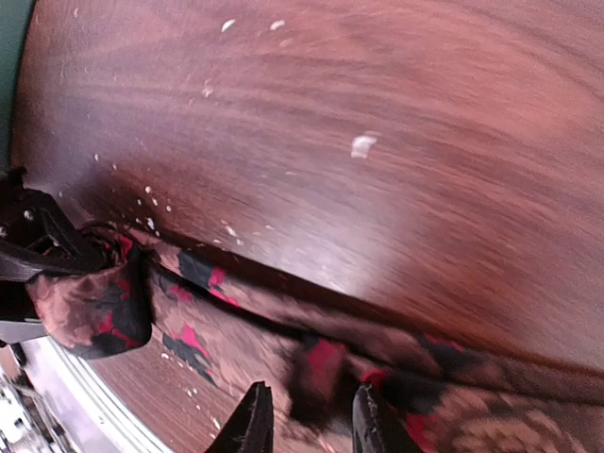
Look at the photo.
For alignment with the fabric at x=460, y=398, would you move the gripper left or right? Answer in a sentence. The answer is right.
